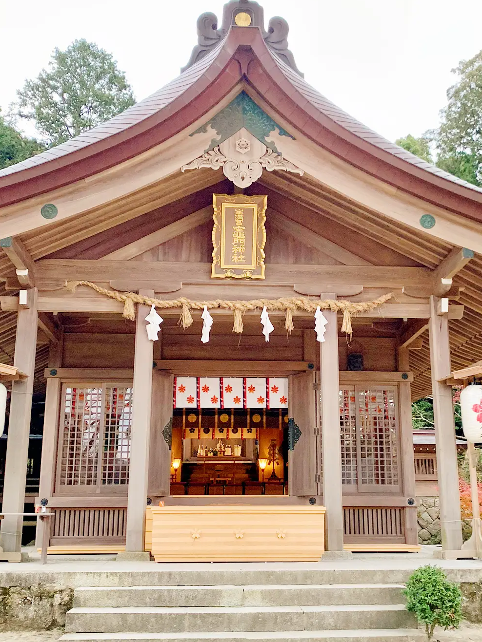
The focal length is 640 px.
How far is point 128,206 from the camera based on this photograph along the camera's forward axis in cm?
847

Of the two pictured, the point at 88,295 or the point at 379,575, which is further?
the point at 88,295

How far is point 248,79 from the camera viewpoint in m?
7.91

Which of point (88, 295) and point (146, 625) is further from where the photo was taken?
point (88, 295)

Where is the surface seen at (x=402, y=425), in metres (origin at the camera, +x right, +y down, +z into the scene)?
(2.61, 1.69, 10.22)

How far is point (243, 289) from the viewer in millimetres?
8544

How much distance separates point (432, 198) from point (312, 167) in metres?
1.51

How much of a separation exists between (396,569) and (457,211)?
4.22 meters

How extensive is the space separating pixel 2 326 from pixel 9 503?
3.48 m

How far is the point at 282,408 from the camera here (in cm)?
1118

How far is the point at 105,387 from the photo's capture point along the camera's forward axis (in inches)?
396

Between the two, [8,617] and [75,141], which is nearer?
[8,617]

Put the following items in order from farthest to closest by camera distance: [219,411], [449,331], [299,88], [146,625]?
[219,411], [449,331], [299,88], [146,625]

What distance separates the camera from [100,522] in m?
9.56

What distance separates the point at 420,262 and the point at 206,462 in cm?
764

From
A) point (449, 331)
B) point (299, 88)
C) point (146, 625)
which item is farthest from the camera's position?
point (449, 331)

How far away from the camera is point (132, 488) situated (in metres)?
7.79

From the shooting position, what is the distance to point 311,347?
1032 centimetres

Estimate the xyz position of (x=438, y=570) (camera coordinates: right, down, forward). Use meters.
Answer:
(1.82, 2.30, 5.80)

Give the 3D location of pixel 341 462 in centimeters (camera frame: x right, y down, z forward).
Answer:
(157, 221, 991)

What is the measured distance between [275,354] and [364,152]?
3.78 meters

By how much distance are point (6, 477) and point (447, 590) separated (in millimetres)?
5168

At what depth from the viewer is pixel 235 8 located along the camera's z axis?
377 inches
